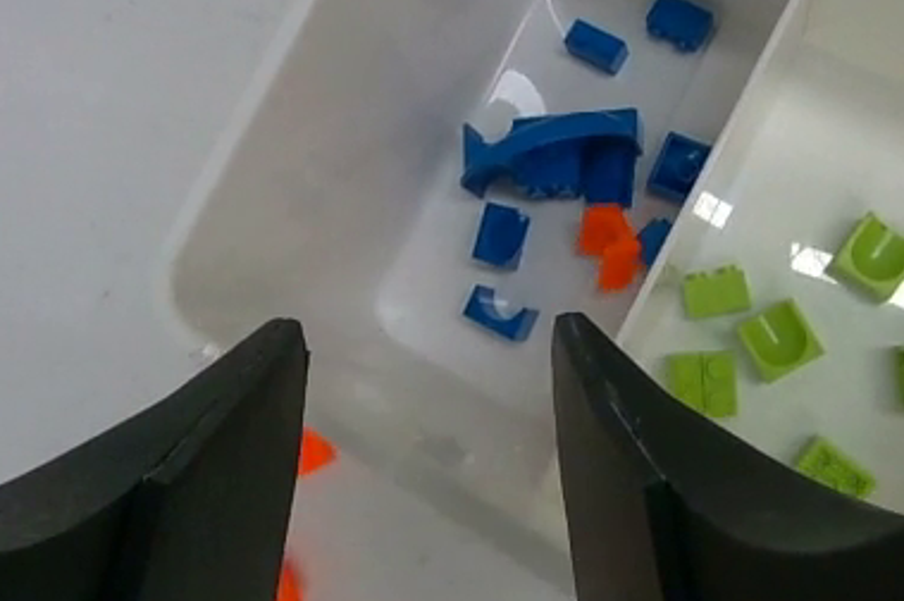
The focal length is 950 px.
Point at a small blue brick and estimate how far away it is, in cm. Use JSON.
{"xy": [595, 46], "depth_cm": 26.1}
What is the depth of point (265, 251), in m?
0.219
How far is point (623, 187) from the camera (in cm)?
25.3
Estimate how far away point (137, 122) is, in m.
0.309
